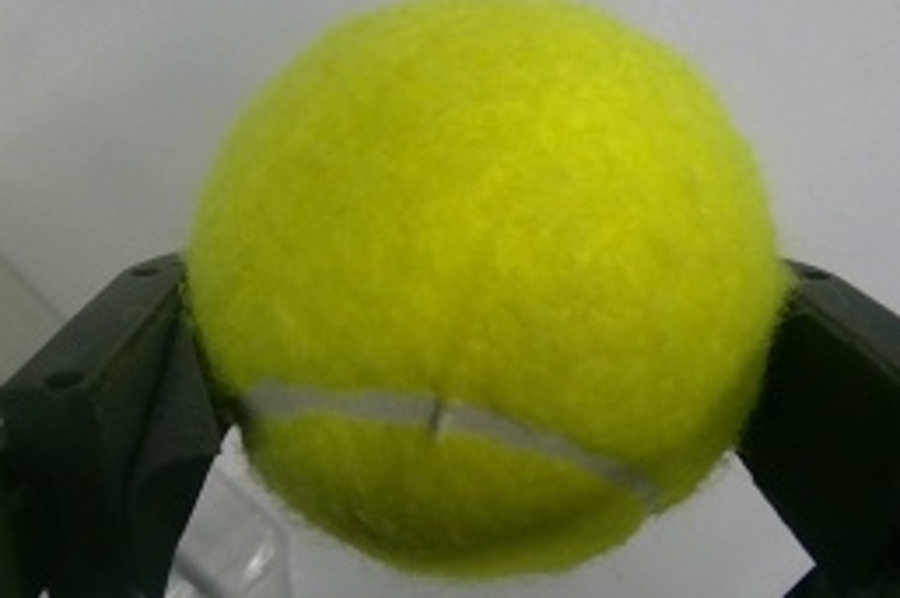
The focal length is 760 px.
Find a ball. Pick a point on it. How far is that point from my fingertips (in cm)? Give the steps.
Where the fingertips would meet: pixel (468, 317), depth ≈ 10.8 cm
Ball: pixel (481, 264), depth ≈ 5.9 cm
Forward = object depth - fingertip depth = 5.9 - 10.8 = -4.9 cm
Right of the fingertips ≈ -0.1 cm
Down from the fingertips ≈ -0.2 cm
Total distance = √(forward² + right² + down²) = √((-4.9)² + (-0.1)² + (-0.2)²) = 4.9 cm
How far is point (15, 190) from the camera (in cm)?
18.7
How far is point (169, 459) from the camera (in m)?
0.082
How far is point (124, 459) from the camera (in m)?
0.076
